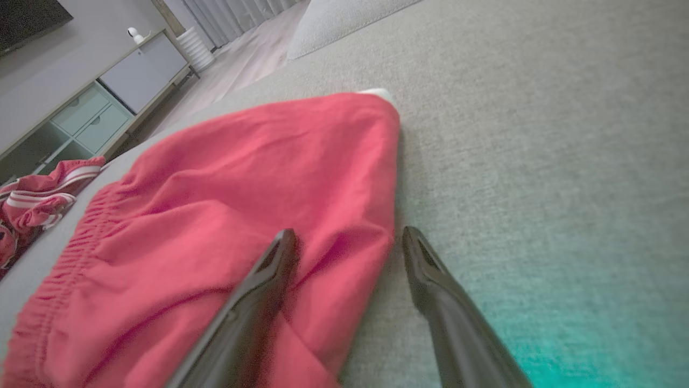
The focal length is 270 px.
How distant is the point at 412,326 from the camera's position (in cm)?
8.3

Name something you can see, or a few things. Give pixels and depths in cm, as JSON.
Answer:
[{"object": "shorts", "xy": [231, 210], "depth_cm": 10.7}, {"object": "cabinet", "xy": [107, 91], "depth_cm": 179.5}]

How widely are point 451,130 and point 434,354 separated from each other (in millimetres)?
92

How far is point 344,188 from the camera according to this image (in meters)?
0.101

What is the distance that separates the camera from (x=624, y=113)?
9.0cm

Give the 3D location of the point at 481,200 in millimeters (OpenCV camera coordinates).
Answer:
(49, -5, 95)

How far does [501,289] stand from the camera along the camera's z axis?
0.078 metres

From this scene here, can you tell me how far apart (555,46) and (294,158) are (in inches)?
5.36

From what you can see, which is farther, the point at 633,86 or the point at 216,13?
the point at 216,13

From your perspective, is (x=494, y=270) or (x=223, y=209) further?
(x=223, y=209)

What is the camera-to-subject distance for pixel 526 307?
7.4 cm

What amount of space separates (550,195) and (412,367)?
71 mm

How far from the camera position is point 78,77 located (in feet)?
6.153

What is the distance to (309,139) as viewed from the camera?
0.356 ft

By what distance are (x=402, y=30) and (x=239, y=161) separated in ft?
0.597

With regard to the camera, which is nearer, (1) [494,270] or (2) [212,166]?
(1) [494,270]

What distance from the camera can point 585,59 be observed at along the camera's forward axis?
11.1 cm

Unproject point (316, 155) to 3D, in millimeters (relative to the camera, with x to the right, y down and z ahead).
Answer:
(-12, -25, 108)
